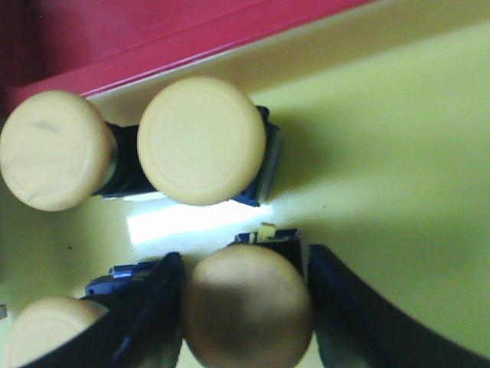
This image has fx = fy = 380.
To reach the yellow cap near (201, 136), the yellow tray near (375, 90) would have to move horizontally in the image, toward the left.
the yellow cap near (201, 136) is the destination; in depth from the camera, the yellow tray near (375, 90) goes closer
